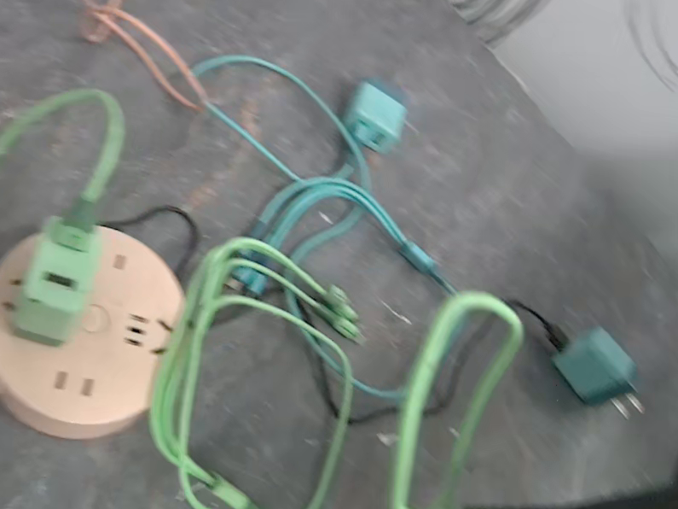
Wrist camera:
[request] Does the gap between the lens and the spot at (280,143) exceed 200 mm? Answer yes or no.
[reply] yes
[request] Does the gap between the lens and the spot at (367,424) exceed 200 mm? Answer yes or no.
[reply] yes
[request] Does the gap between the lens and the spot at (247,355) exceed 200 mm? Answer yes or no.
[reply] yes
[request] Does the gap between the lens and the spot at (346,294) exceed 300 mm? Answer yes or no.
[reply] yes
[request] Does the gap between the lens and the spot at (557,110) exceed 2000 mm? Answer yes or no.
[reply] no
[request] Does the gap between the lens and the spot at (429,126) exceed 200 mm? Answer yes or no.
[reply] yes
